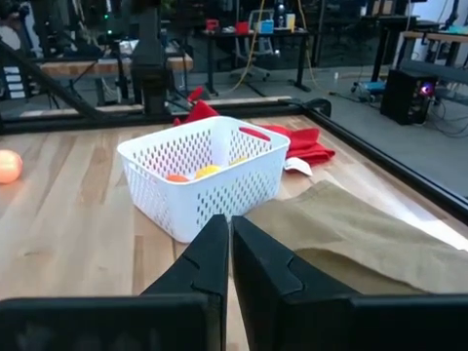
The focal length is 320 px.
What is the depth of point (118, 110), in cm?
78.9
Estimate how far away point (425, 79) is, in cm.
298.4
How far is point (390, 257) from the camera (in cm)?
31.2
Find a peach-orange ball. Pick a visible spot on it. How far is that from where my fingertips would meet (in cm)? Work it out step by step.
Where the fingertips would meet: pixel (237, 228), depth ≈ 10.9 cm
Peach-orange ball: pixel (3, 162), depth ≈ 48.7 cm
Forward = object depth − fingertip depth = 48.7 − 10.9 = 37.8 cm
Right of the fingertips ≈ -32.5 cm
Down from the fingertips ≈ -3.7 cm
Straight-line distance = √(forward² + right² + down²) = √(37.8² + (-32.5)² + (-3.7)²) = 50.0 cm
